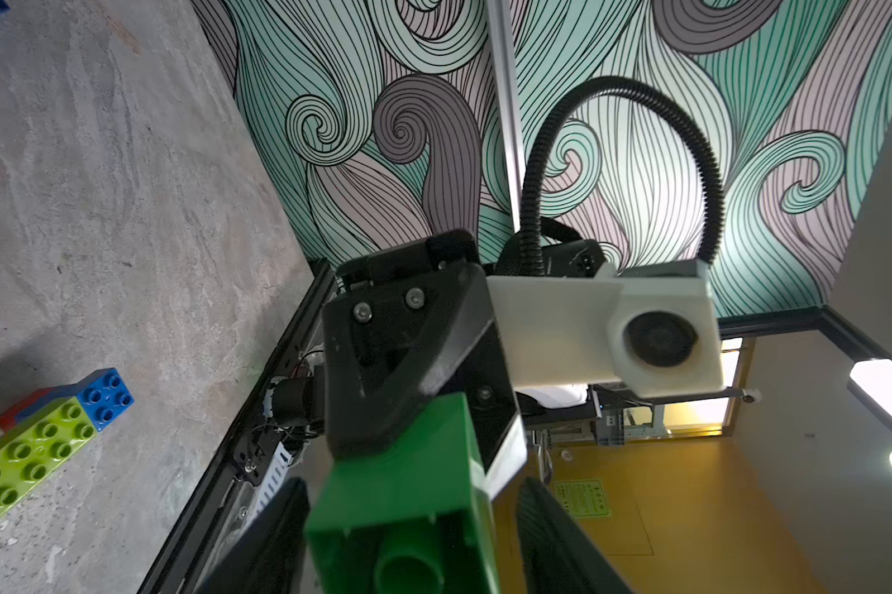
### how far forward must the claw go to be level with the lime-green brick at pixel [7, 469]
Roughly 0.091 m

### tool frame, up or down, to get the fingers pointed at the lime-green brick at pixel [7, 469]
Down

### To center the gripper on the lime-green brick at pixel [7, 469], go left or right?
Left

